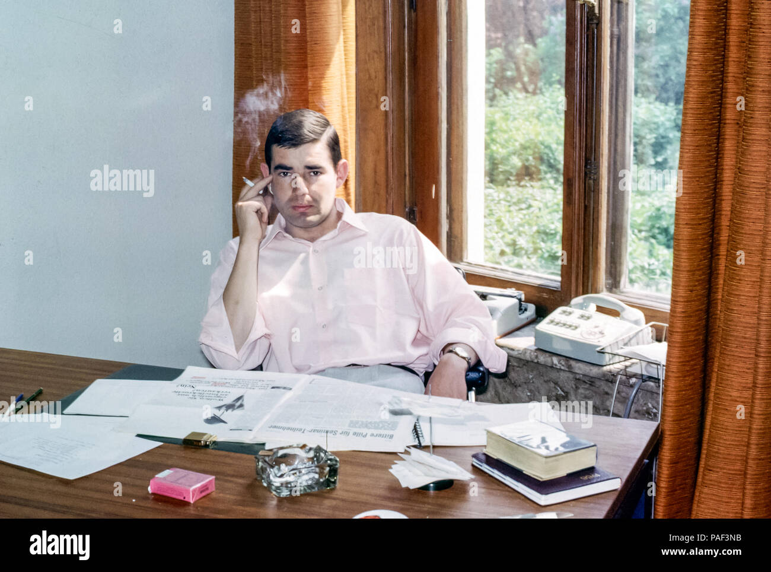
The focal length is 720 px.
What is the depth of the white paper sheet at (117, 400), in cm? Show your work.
Edges: (63, 412), (170, 382)
Real size ≈ 23.3 cm
Apparent size = √((170 - 63)² + (412 - 382)²) = 111 px
Depth = focal length × real size / apparent size = 720 × 23.3 / 111 = 151.1 cm
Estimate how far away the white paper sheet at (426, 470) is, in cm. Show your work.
Edges: (400, 454), (473, 478)
Real size ≈ 12.4 cm
Apparent size = √((473 - 400)² + (478 - 454)²) = 77 px
Depth = focal length × real size / apparent size = 720 × 12.4 / 77 = 115.9 cm
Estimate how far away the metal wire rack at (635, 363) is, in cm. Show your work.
Edges: (658, 322), (658, 419)
Real size ≈ 25.8 cm
Apparent size = 419 - 322 = 97 px
Depth = focal length × real size / apparent size = 720 × 25.8 / 97 = 191.5 cm
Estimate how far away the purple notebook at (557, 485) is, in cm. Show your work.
Edges: (471, 464), (621, 484)
Real size ≈ 22.9 cm
Apparent size = √((621 - 471)² + (484 - 464)²) = 151 px
Depth = focal length × real size / apparent size = 720 × 22.9 / 151 = 109.2 cm
